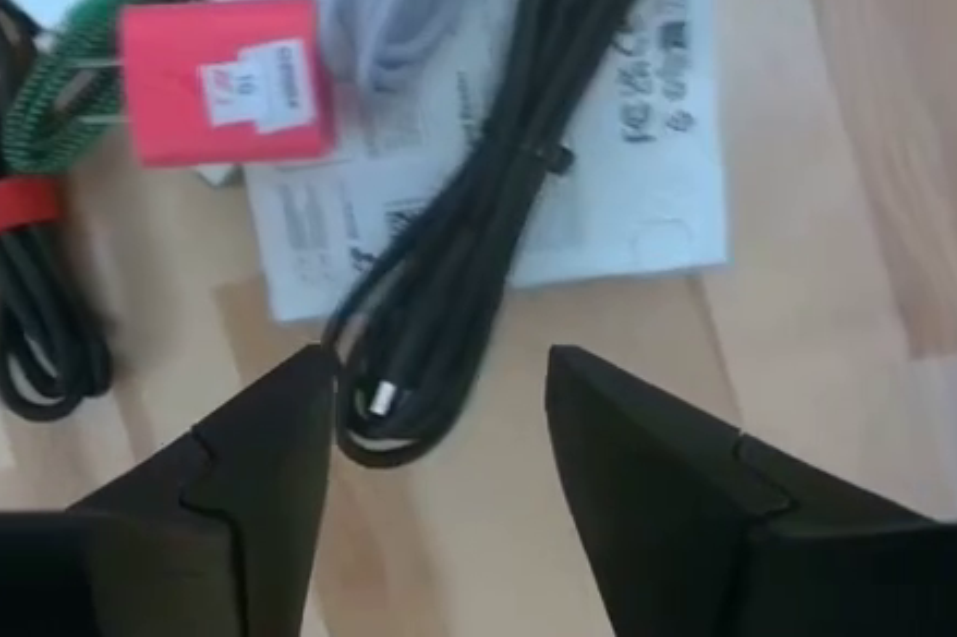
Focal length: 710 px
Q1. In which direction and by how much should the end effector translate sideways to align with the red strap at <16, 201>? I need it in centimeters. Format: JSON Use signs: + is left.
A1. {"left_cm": 11.0}

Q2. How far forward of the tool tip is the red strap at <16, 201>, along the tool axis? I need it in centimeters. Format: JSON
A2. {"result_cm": 9.0}

